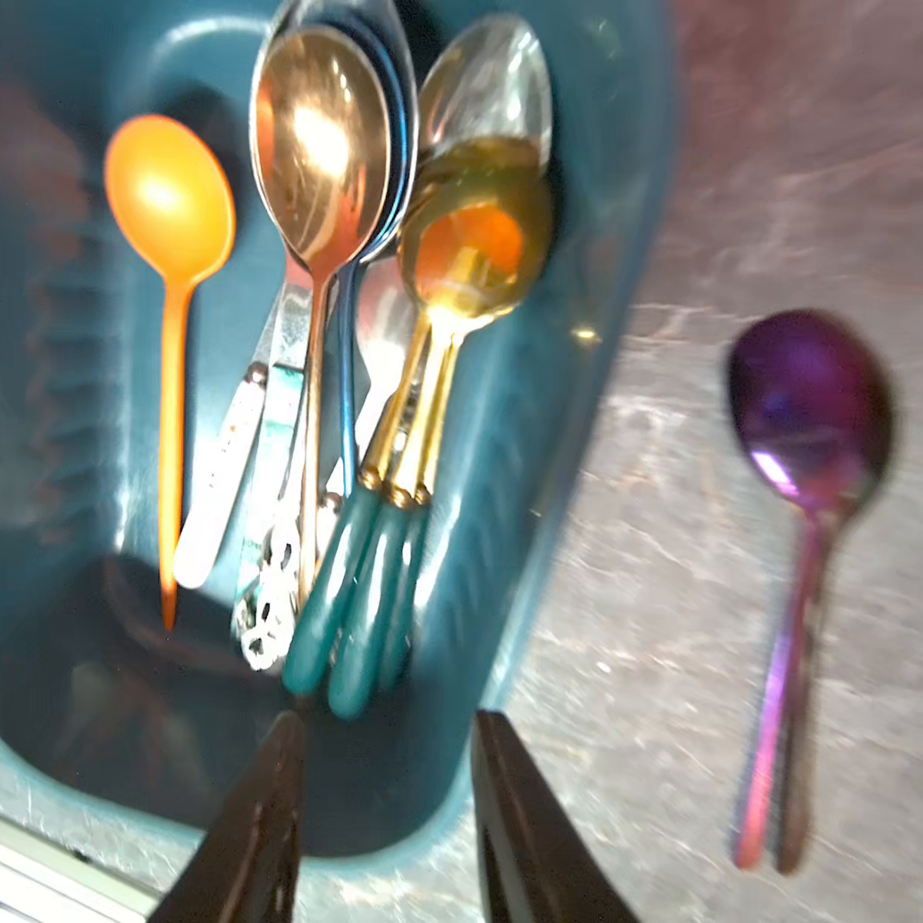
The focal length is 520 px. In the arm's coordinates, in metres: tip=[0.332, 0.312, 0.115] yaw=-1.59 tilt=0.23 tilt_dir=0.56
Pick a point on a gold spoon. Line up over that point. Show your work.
Gold spoon: at (321, 98)
Where the gripper would land: (419, 545)
Gap right in the image ≈ -0.026 m
Gap up in the image ≈ 0.120 m
Image right, in the arm's axes = (cos(yaw), sin(yaw)) = (cos(-1.59), sin(-1.59)) = (-0.019, -1.000)
Image up, in the arm's axes = (-sin(yaw), cos(yaw)) = (1.000, -0.019)
Move = gap right · image right + gap up · image up = -0.026 · (-0.019, -1.000) + 0.120 · (1.000, -0.019) = (0.120, 0.024) m
Goal = tip + move = (0.332, 0.312) + (0.120, 0.024) = (0.452, 0.336) m
Length of the move = √(0.120² + 0.024²) = 0.122 m
Lined up already (within 0.02 m)? 0.122 ≥ 0.02, so no
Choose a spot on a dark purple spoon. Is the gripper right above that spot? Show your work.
Dark purple spoon: at (808, 382)
Where the gripper would land: (419, 545)
Gap right in the image ≈ 0.118 m
Gap up in the image ≈ 0.051 m
Image right, in the arm's axes = (cos(yaw), sin(yaw)) = (cos(-1.59), sin(-1.59)) = (-0.019, -1.000)
Image up, in the arm's axes = (-sin(yaw), cos(yaw)) = (1.000, -0.019)
Move = gap right · image right + gap up · image up = 0.118 · (-0.019, -1.000) + 0.051 · (1.000, -0.019) = (0.049, -0.119) m
Goal = tip + move = (0.332, 0.312) + (0.049, -0.119) = (0.381, 0.193) m
Length of the move = √(0.049² + (-0.119)²) = 0.129 m
Lined up (within 0.02 m)? 0.129 ≥ 0.02, so no
